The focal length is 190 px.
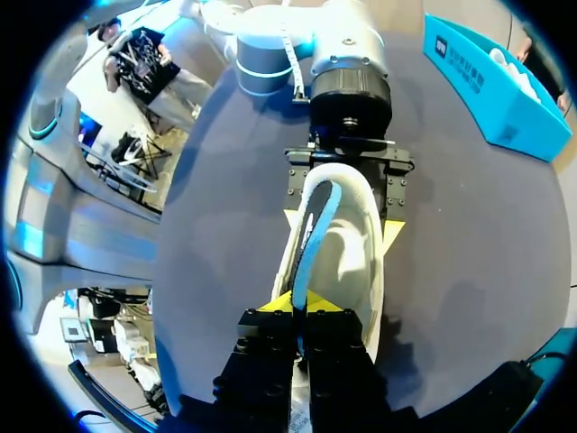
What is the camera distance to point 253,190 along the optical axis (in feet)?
0.897

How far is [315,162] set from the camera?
0.640ft

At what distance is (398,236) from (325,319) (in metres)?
0.160

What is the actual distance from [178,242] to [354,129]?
32.7cm

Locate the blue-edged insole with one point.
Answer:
[315, 234]

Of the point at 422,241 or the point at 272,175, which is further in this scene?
the point at 272,175

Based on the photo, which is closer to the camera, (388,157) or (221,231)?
(388,157)

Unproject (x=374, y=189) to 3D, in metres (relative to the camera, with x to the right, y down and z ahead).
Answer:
(0.093, -0.041, 0.225)

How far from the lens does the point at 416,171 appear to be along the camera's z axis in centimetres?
21.6

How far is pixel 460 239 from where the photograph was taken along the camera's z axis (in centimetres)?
17.7

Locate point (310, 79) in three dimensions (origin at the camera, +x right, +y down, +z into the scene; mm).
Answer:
(21, -306, 326)

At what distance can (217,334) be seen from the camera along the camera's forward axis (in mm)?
225

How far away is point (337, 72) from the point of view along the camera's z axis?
4.11 inches

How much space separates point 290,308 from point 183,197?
328 mm

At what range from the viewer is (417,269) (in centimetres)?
18.5

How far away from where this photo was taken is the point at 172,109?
40.89 inches

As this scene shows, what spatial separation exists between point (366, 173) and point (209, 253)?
0.833 feet
